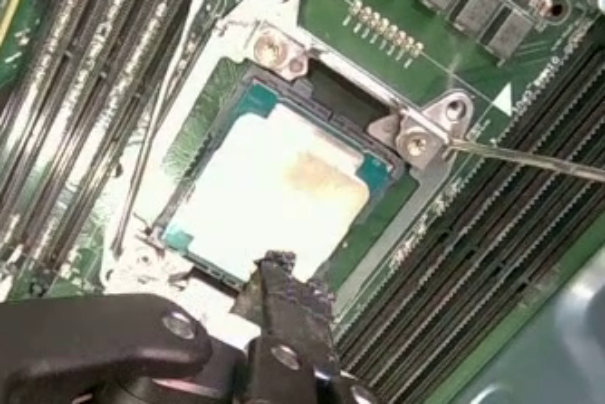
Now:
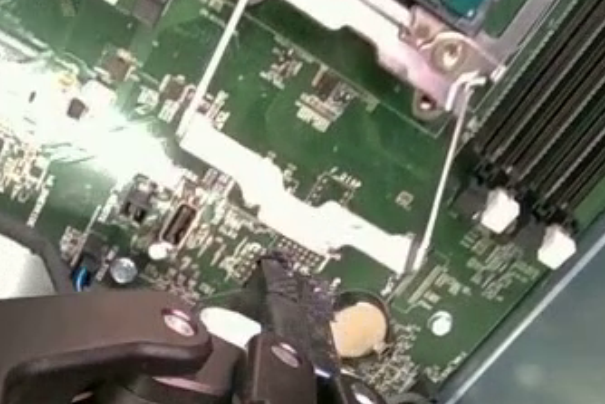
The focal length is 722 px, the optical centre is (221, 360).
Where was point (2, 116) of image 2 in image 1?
out of view
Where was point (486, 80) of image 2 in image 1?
hidden
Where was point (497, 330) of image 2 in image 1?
out of view
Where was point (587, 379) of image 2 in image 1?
out of view
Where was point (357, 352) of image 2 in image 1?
out of view
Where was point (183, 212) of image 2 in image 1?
out of view
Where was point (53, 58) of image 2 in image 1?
out of view
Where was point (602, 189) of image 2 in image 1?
out of view
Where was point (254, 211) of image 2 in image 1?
out of view
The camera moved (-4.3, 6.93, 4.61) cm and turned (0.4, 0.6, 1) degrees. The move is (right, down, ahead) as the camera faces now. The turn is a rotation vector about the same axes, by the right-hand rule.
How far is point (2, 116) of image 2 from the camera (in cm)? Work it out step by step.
Match in image 1: out of view, so can't triangulate
Estimated depth ≈ 19.7 cm
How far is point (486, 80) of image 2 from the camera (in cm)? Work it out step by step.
Match in image 1: hidden, so can't triangulate
Estimated depth ≈ 18.6 cm
